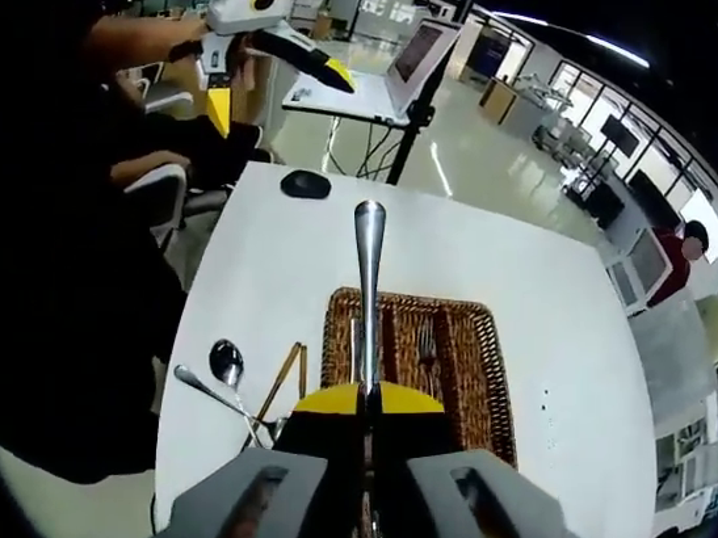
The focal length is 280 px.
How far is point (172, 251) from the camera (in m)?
1.004
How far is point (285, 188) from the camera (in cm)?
51.7
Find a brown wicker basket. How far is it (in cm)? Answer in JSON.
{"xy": [496, 387], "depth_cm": 34.5}
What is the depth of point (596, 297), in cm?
61.6
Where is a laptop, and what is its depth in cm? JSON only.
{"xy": [391, 72], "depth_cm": 64.8}
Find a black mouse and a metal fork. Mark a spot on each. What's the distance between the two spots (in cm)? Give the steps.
Black mouse: at (306, 184), depth ≈ 51.8 cm
Metal fork: at (369, 256), depth ≈ 14.5 cm
Gap across the image ≈ 18.5 cm
Depth gap = 51.8 - 14.5 = 37.3 cm
Distance = √(gap across the image² + depth gap²) = √(18.5² + 37.3²) = 41.6 cm
